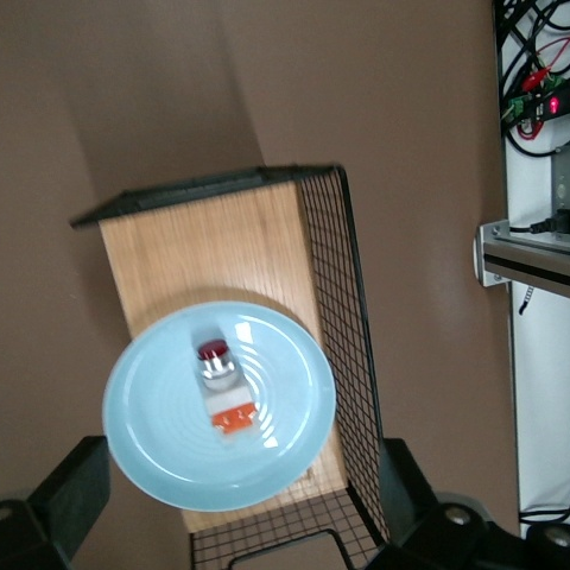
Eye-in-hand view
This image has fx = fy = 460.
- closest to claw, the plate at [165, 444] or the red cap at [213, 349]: The red cap.
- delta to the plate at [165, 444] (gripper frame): Left 0.079 m, down 0.083 m and forward 0.206 m.
